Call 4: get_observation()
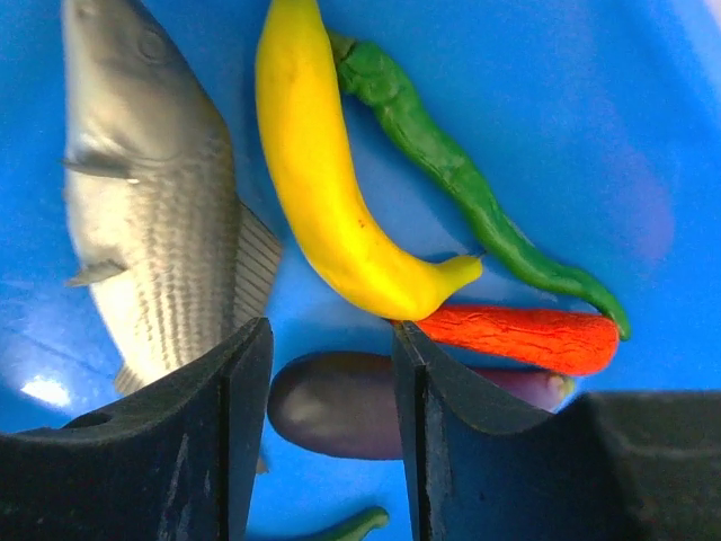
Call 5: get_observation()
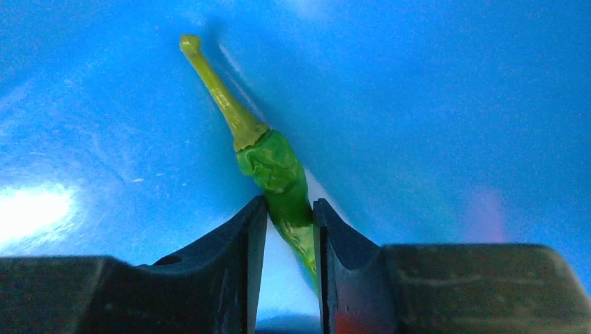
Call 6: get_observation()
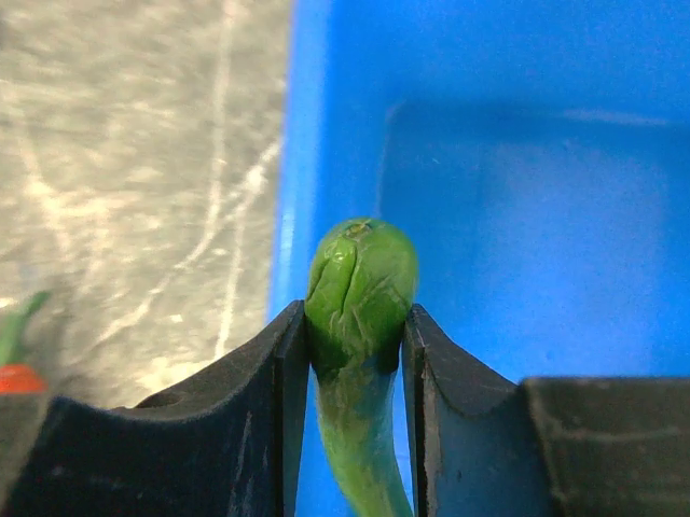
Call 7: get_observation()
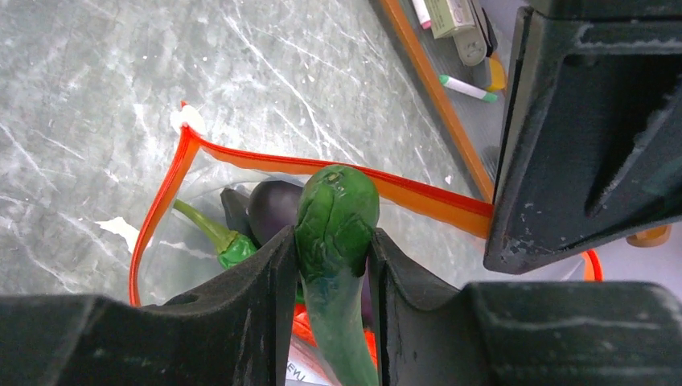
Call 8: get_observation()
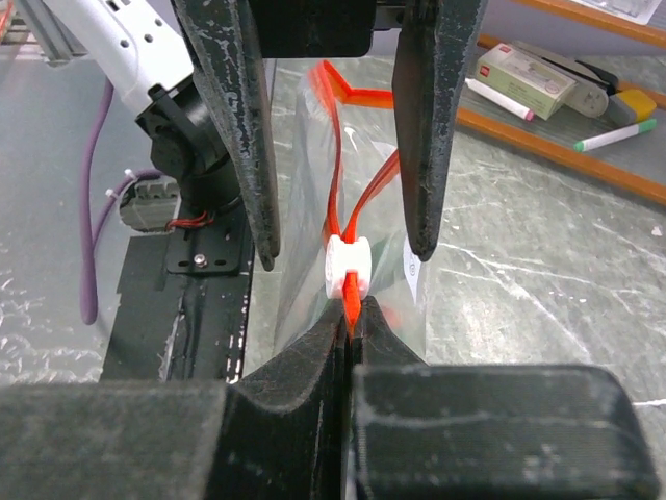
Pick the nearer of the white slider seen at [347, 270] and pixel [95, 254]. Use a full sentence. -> Of the white slider seen at [347, 270] and pixel [95, 254], the lower depth value goes to the white slider seen at [347, 270].
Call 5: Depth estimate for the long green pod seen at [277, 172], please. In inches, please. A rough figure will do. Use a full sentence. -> The camera sees the long green pod seen at [277, 172] at a depth of 5 in.
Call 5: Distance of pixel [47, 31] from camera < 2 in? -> no
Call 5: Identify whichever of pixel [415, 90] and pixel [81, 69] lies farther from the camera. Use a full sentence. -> Comparing how far pixel [415, 90] and pixel [81, 69] are from the camera, the farther is pixel [415, 90].
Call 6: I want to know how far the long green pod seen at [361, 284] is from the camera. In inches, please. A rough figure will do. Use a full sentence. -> The long green pod seen at [361, 284] is at a depth of 5 in.
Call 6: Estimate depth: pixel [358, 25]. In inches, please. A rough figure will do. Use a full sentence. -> The range from the camera to pixel [358, 25] is 8 in.
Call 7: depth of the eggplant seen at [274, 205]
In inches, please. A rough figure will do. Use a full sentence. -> The eggplant seen at [274, 205] lies at roughly 8 in from the camera.
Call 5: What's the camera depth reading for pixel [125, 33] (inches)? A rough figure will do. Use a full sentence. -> The image puts pixel [125, 33] at a depth of 4 in.
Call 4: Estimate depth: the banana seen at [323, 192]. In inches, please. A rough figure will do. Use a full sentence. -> Relative to the camera, the banana seen at [323, 192] sits at a depth of 8 in.
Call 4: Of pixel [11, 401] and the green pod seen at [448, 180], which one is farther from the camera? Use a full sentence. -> From the camera's viewpoint, the farther of the green pod seen at [448, 180] and pixel [11, 401] is the green pod seen at [448, 180].
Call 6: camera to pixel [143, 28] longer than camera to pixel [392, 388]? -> yes
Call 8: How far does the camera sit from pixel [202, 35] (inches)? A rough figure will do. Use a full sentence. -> The camera sees pixel [202, 35] at a depth of 4 in.
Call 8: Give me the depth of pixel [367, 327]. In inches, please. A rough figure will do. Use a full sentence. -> The camera is separated from pixel [367, 327] by 4 in.
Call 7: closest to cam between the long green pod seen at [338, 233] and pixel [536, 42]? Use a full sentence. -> Between the long green pod seen at [338, 233] and pixel [536, 42], the one closer to the camera is pixel [536, 42].
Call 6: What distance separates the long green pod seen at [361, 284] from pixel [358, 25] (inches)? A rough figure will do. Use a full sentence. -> Going straight from the long green pod seen at [361, 284] to pixel [358, 25] covers 6 in.
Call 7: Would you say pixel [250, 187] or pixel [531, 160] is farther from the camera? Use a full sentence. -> Seen from the camera, of pixel [250, 187] and pixel [531, 160] the further one is pixel [250, 187].
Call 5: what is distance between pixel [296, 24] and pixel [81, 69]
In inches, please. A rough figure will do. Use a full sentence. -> The real-world distance between pixel [296, 24] and pixel [81, 69] is approximately 3 in.
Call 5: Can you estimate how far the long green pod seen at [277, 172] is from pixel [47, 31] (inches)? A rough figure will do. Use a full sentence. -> The real-world distance between pixel [47, 31] and the long green pod seen at [277, 172] is approximately 4 in.
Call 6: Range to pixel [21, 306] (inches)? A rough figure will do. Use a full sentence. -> Relative to the camera, pixel [21, 306] sits at a depth of 13 in.
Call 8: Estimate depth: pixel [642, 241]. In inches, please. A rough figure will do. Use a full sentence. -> Looking through the camera, pixel [642, 241] is about 18 in away.
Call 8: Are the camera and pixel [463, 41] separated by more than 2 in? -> yes
